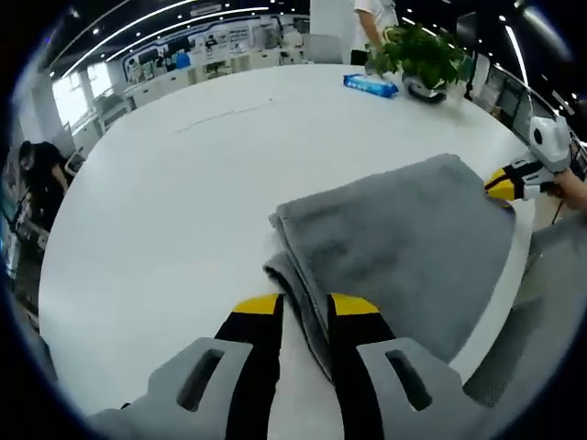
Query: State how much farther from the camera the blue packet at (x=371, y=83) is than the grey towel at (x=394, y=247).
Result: Estimated 0.317 metres.
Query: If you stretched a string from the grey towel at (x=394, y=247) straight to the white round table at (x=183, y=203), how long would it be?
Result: That's roughly 0.232 metres.
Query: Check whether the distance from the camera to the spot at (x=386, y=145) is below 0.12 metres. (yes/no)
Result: no
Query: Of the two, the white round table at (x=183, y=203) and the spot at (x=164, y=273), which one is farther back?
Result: The white round table at (x=183, y=203) is further.
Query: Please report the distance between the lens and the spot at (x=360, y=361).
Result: Looks like 0.050 metres.
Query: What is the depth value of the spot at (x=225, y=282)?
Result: About 0.148 metres from the camera.
